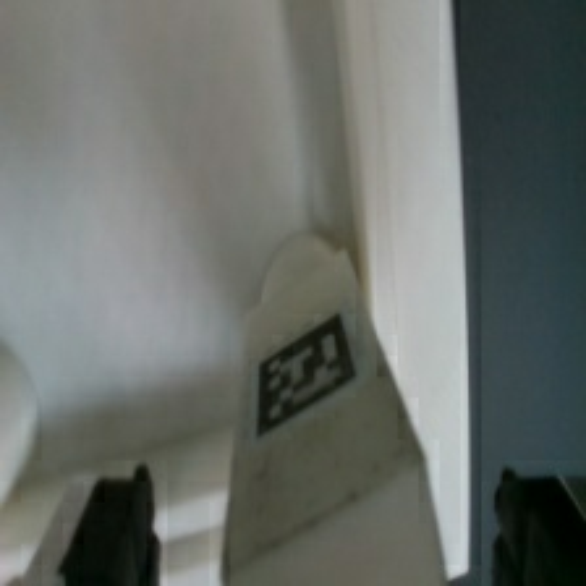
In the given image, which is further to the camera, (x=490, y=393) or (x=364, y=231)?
(x=490, y=393)

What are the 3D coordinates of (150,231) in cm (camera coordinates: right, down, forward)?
(-5.0, -1.1, 14.2)

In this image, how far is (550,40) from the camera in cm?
14.0

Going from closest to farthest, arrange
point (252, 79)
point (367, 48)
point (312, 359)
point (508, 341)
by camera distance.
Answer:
1. point (312, 359)
2. point (367, 48)
3. point (252, 79)
4. point (508, 341)

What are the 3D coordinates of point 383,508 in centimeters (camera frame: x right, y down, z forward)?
(1.3, 1.8, 6.1)

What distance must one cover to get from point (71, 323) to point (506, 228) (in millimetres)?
155

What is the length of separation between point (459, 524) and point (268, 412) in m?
0.085

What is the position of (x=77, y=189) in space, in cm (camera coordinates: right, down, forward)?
(-7.3, -1.9, 13.8)

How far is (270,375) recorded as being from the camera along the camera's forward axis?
0.095 m

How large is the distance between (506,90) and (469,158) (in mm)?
17

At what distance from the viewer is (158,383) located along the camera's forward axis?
0.151 m

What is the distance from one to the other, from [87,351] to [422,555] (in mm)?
127

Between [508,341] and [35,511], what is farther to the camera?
[508,341]

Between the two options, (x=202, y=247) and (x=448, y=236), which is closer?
(x=448, y=236)

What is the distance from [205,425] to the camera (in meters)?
0.154

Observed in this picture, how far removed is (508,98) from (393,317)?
0.203 ft

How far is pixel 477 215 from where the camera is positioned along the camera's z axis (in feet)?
0.486

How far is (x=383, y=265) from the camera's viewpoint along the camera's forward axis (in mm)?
123

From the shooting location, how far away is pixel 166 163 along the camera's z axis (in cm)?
13.8

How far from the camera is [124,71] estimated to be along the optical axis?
0.133m

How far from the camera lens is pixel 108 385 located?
15.0 centimetres

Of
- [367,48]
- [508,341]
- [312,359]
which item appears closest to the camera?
[312,359]
